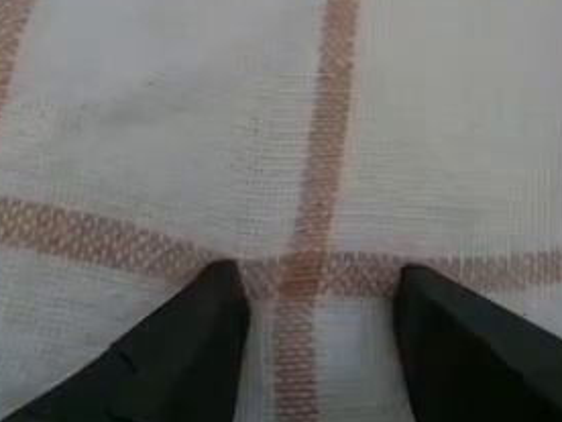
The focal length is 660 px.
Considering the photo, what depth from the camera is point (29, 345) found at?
0.098 m

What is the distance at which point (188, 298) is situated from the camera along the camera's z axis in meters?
0.089

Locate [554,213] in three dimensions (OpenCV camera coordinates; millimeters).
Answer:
(47, 0, 118)

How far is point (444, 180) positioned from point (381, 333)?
0.029 metres

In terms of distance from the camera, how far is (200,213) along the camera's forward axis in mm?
109

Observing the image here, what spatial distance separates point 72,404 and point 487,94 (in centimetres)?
9.4

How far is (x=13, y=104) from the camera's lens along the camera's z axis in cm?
10.7

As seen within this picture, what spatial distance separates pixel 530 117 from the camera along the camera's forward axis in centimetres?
12.3

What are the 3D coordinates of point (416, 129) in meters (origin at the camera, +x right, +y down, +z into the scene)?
(0.024, -0.015, 0.119)

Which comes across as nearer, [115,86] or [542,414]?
[542,414]

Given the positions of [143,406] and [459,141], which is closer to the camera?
[143,406]

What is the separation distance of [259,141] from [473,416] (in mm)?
58

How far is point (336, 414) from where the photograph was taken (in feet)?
0.337

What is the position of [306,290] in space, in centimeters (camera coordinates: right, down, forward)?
(0.4, 1.3, 10.8)

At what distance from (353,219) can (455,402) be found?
0.038m

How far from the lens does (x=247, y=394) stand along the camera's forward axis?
103 millimetres

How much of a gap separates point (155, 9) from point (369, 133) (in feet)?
0.148

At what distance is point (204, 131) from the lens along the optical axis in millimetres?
113

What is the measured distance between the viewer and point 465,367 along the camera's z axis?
0.259 feet
